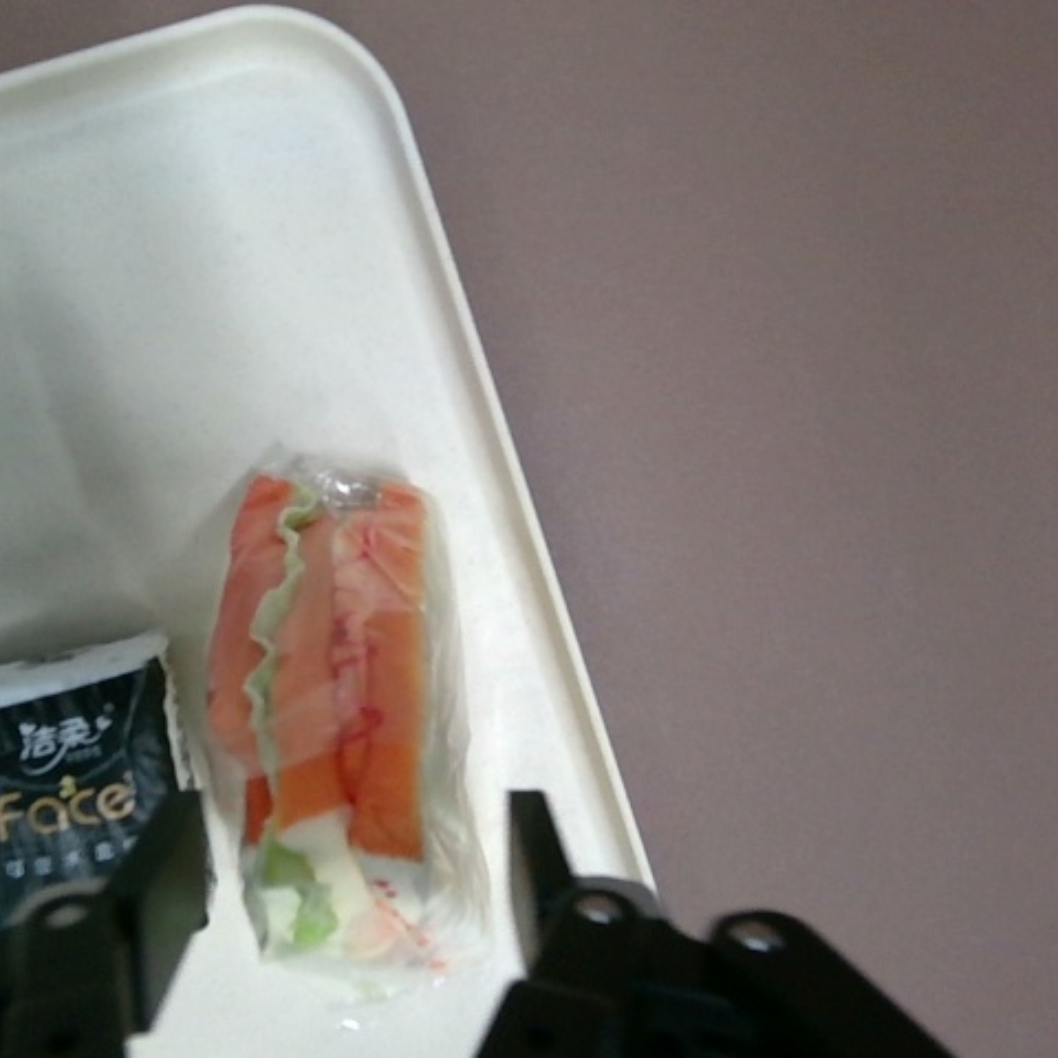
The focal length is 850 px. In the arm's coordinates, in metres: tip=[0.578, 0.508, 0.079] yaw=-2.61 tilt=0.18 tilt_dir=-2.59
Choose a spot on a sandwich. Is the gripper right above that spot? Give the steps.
Sandwich: pixel (329, 708)
Where the gripper would land: (350, 775)
Offset right in the picture ≈ -0.003 m
Offset up in the picture ≈ 0.012 m
Picture right, in the arm's axes = (cos(yaw), sin(yaw)) = (cos(-2.61), sin(-2.61)) = (-0.862, -0.507)
Picture up, in the arm's axes = (-sin(yaw), cos(yaw)) = (0.507, -0.862)
Move = offset right * picture right + offset up * picture up = -0.003 * (-0.862, -0.507) + 0.012 * (0.507, -0.862) = (0.009, -0.009) m
Target = tip + move = (0.578, 0.508) + (0.009, -0.009) = (0.587, 0.499) m
Length of the move = sqrt(0.009^2 + (-0.009)^2) = 0.013 m
Lined up (within 0.02 m)? 0.013 < 0.02, so yes
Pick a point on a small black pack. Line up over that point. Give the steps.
Small black pack: pixel (65, 772)
Where the gripper would land: (350, 775)
Offset right in the picture ≈ -0.064 m
Offset up in the picture ≈ -0.009 m
Picture right, in the arm's axes = (cos(yaw), sin(yaw)) = (cos(-2.61), sin(-2.61)) = (-0.862, -0.507)
Picture up, in the arm's axes = (-sin(yaw), cos(yaw)) = (0.507, -0.862)
Move = offset right * picture right + offset up * picture up = -0.064 * (-0.862, -0.507) + (-0.009) * (0.507, -0.862) = (0.051, 0.040) m
Target = tip + move = (0.578, 0.508) + (0.051, 0.040) = (0.629, 0.548) m
Length of the move = sqrt(0.051^2 + 0.040^2) = 0.065 m
Lined up to begin with (within 0.02 m)? 0.065 >= 0.02, so no
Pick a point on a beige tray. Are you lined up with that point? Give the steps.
Beige tray: pixel (31, 331)
Where the gripper would land: (350, 775)
Offset right in the picture ≈ -0.070 m
Offset up in the picture ≈ 0.097 m
Picture right, in the arm's axes = (cos(yaw), sin(yaw)) = (cos(-2.61), sin(-2.61)) = (-0.862, -0.507)
Picture up, in the arm's axes = (-sin(yaw), cos(yaw)) = (0.507, -0.862)
Move = offset right * picture right + offset up * picture up = -0.070 * (-0.862, -0.507) + 0.097 * (0.507, -0.862) = (0.110, -0.048) m
Target = tip + move = (0.578, 0.508) + (0.110, -0.048) = (0.688, 0.460) m
Length of the move = sqrt(0.110^2 + (-0.048)^2) = 0.120 m
Lined up (within 0.02 m)? 0.120 >= 0.02, so no
